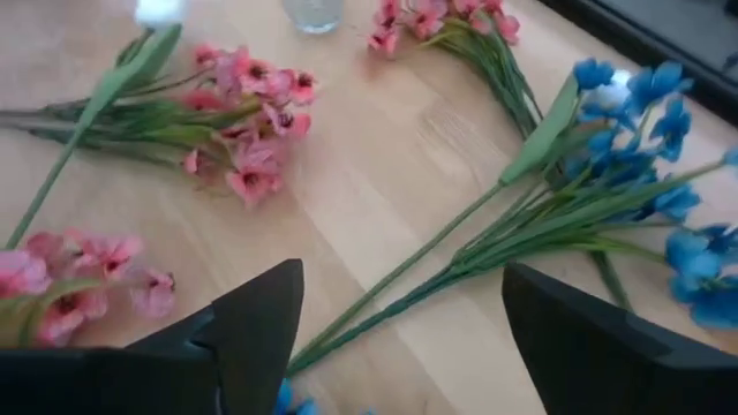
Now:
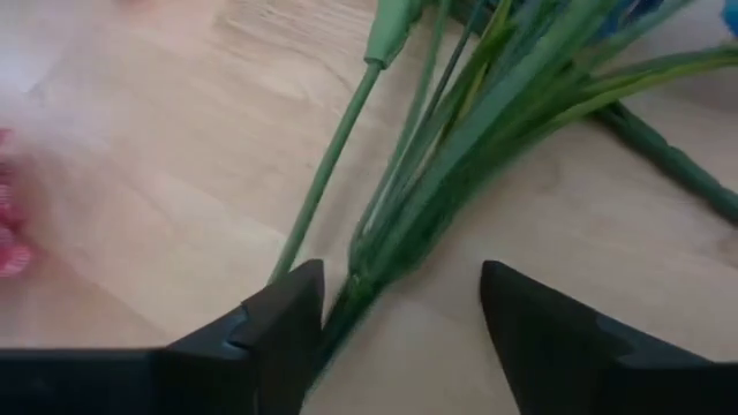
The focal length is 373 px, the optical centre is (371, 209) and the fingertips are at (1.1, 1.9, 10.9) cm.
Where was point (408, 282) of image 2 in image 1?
[473, 284]
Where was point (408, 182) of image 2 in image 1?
[494, 239]
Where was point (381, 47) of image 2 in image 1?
[509, 177]
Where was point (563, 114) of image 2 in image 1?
[577, 244]
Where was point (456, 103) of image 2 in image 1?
[530, 217]
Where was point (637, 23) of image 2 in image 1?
[626, 222]
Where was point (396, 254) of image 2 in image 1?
[475, 266]
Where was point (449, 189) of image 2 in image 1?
[512, 251]
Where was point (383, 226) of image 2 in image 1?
[474, 251]
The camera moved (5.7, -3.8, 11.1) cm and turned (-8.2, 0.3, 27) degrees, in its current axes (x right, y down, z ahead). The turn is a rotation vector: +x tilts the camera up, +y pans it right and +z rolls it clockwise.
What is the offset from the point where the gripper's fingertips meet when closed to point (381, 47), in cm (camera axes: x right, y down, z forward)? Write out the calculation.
Match in image 1: (509, 177)
Lens distortion: small
Corrected for the turn = (509, 177) rotated by (8.2, -0.3, -27) degrees = (468, 63)
Parallax in x = 468 - 381 = 87 px
Pixels from centre = 468 - 371 = 97 px
Depth = (focal length * move right - pixels from centre * move ahead) / parallax = (373 * 5.7 - 97 * 11.1) / 87 = (2126.1 - 1076.7) / 87 = 1049.4 / 87 = 12.1 cm
Right of the camera = (x - centre x) * depth / focal length = (381 - 371) * 12.1 / 373 = 0.3 cm
Down from the camera = (y - centre y) * depth / focal length = (47 - 209) * 12.1 / 373 = -5.3 cm
Offset = (right, down, depth) - fingertips = (0.3, -5.3, 12.1) - (1.1, 1.9, 10.9) = (-0.8, -7.2, 1.2) cm
Between the fingers? no
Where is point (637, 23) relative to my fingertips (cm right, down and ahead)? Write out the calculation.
Match in image 1: (626, 222)
Lens distortion: too large to triangulate
Depth: about 10.3 cm
Right of the camera = (x - centre x) * depth / focal length = (637 - 371) * 10.3 / 373 = 7.3 cm
Down from the camera = (y - centre y) * depth / focal length = (23 - 209) * 10.3 / 373 = -5.1 cm
Offset = (right, down, depth) - fingertips = (7.3, -5.1, 10.3) - (1.1, 1.9, 10.9) = (6.2, -7.0, -0.6) cm
Between the fingers? no
